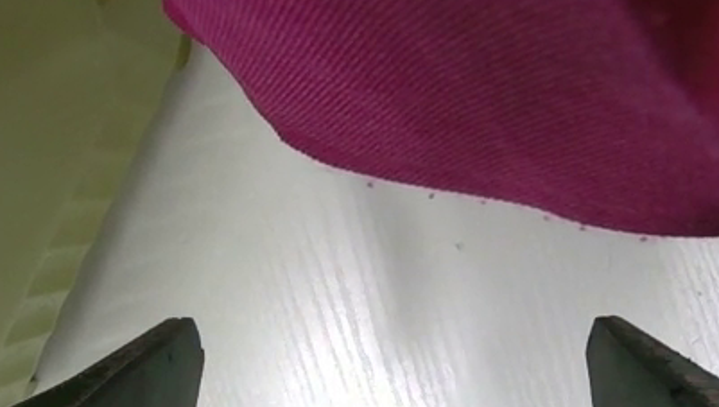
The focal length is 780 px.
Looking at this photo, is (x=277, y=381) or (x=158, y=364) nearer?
(x=158, y=364)

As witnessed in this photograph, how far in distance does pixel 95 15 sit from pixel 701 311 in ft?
0.687

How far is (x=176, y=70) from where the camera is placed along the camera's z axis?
0.932ft

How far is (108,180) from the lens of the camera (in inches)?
10.13

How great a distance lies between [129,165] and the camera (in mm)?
292

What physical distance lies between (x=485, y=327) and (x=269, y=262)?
0.264 ft

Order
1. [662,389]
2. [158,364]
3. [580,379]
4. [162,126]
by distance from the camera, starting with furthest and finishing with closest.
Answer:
1. [162,126]
2. [580,379]
3. [158,364]
4. [662,389]

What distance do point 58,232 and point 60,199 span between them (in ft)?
0.044

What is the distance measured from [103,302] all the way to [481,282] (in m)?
0.141

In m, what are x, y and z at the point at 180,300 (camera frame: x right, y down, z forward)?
(-0.066, 0.036, 0.288)

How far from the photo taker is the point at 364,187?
0.908ft

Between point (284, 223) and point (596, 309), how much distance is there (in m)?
0.114

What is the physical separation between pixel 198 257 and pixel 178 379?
6.12 inches

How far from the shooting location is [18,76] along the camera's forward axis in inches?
7.24

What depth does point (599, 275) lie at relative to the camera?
0.858 ft

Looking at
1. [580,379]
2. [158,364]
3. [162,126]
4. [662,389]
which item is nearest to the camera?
[662,389]

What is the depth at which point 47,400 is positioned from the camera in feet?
0.341

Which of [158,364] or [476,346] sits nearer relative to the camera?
[158,364]

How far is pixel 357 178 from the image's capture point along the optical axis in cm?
27.8

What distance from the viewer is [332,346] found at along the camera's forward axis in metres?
0.278

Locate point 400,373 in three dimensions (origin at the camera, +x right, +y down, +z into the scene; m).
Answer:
(0.015, 0.061, 0.273)

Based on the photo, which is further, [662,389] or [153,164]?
[153,164]

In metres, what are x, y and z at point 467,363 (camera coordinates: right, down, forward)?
(0.038, 0.056, 0.269)
